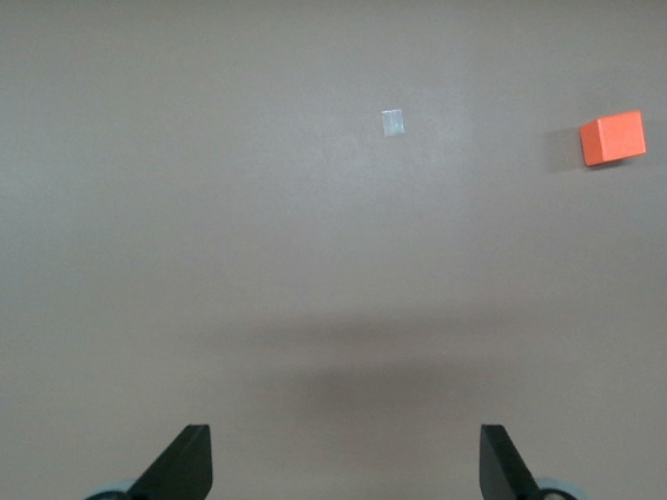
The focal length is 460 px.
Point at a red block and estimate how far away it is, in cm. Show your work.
Pixel: (614, 137)
Opposite edges: (608, 115), (617, 159)
Apparent span = sqrt((617 - 608)^2 + (159 - 115)^2) = 45 px
Physical span ≈ 5.1 cm
Depth = focal length * physical span / apparent span = 460 * 5.1 / 45 = 52.1 cm
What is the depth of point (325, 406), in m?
0.587
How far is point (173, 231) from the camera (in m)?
0.571
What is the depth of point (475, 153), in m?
0.561
